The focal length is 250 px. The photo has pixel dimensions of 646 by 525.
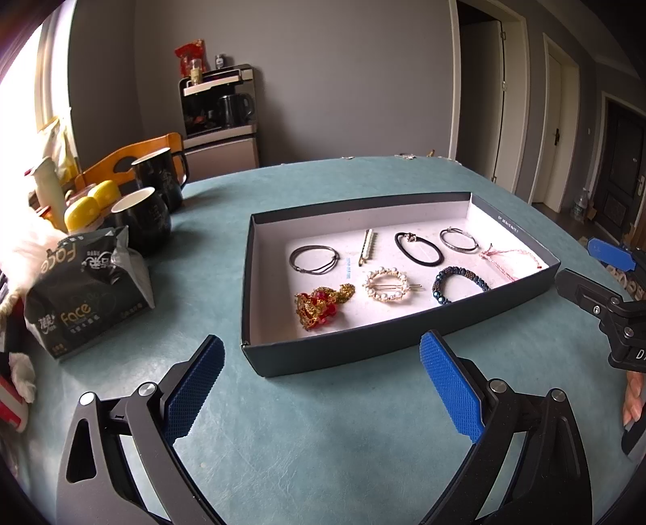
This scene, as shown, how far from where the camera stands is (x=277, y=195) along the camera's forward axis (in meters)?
0.404

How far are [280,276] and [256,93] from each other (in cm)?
132.5

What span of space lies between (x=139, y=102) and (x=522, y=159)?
3003 mm

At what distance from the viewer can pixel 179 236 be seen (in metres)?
0.321

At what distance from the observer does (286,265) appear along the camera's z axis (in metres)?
0.248

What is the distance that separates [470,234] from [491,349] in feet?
0.572

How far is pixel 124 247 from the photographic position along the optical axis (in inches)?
7.70

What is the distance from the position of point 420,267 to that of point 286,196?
0.254 meters

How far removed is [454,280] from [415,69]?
1.596 metres

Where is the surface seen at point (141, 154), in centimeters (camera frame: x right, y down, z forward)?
(-53.9, -33.8, 53.6)

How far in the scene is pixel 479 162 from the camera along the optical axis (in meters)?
1.968

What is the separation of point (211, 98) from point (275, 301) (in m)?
1.307

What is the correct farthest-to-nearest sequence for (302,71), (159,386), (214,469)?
1. (302,71)
2. (214,469)
3. (159,386)

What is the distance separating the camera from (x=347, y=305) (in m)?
0.202

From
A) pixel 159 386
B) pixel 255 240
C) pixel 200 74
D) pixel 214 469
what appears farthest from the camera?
pixel 200 74

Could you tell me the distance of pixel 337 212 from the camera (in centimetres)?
27.5

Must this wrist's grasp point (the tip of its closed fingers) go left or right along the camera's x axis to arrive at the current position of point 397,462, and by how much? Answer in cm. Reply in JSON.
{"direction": "right", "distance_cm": 4.3}

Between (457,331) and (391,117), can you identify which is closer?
(457,331)

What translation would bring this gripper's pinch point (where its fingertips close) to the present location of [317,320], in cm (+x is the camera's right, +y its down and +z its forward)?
(-0.4, 0.3, 4.5)

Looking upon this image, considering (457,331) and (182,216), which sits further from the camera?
(182,216)

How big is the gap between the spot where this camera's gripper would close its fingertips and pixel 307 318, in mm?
48

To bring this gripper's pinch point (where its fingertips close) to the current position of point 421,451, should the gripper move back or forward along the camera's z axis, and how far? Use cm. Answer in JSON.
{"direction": "back", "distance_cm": 2.3}

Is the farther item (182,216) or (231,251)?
(182,216)

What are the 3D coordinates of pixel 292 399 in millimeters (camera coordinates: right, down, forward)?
(-19, 84, 143)

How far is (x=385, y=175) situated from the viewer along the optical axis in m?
0.464

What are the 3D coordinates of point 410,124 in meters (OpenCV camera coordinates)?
(0.567, -0.921, 1.342)

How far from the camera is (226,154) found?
94.7 centimetres
